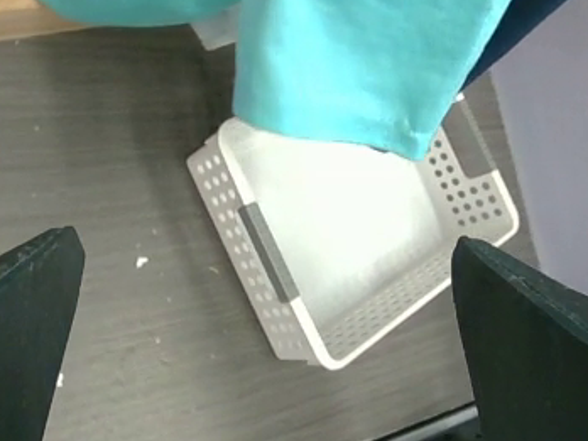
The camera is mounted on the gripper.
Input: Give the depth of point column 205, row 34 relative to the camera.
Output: Looking through the camera, point column 205, row 34 is about 0.466 meters away.
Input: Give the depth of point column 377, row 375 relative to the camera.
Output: Looking through the camera, point column 377, row 375 is about 0.642 meters away.
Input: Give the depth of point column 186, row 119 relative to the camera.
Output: Looking through the camera, point column 186, row 119 is about 0.577 meters away.
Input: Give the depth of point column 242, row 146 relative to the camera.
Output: Looking through the camera, point column 242, row 146 is about 0.597 meters away.
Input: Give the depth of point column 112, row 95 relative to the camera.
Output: Looking through the camera, point column 112, row 95 is about 0.540 meters away.
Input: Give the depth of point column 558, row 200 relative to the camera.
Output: Looking through the camera, point column 558, row 200 is about 0.869 meters away.
